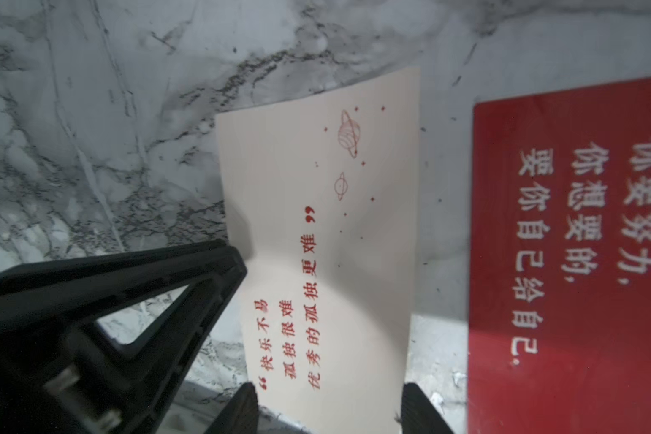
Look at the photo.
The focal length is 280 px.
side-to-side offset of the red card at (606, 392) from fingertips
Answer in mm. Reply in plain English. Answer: Should be 98 mm right.
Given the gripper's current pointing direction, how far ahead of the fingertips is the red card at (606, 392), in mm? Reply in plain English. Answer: Approximately 6 mm.
